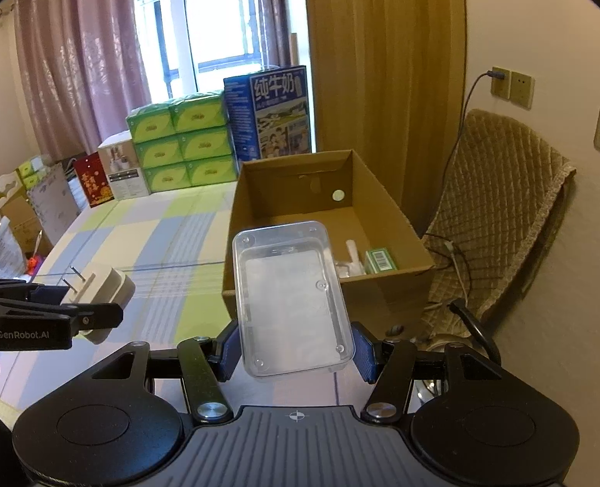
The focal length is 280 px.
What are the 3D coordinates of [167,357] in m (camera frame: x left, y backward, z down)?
(0.044, -0.084, 0.037)

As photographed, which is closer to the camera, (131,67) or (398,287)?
(398,287)

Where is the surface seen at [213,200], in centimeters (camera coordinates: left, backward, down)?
(21.2, -68.7, -10.8)

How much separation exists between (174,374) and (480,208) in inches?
32.77

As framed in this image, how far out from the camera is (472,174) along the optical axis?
0.72 metres

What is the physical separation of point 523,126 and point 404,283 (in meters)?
0.58

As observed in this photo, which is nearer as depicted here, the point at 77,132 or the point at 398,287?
the point at 398,287

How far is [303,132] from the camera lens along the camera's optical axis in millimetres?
797

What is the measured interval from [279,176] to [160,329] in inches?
13.63

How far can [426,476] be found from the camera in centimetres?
3.5

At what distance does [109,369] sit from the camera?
66 millimetres

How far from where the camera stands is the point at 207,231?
1.912 feet

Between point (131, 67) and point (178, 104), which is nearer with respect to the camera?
point (178, 104)

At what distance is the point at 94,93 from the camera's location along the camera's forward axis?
1.24m

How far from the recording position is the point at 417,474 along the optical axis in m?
0.04

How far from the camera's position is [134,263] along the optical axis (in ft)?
1.71

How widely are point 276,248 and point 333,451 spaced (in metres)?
0.11

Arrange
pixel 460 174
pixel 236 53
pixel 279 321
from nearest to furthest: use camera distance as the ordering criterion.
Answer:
pixel 279 321 → pixel 460 174 → pixel 236 53

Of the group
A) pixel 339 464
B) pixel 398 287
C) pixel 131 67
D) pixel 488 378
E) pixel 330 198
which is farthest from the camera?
pixel 131 67

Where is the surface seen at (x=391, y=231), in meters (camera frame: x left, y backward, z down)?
(-0.127, -0.391, -0.017)

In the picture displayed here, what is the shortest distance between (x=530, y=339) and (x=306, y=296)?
31.65 inches

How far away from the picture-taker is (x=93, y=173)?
0.68 metres

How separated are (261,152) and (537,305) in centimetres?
82.6
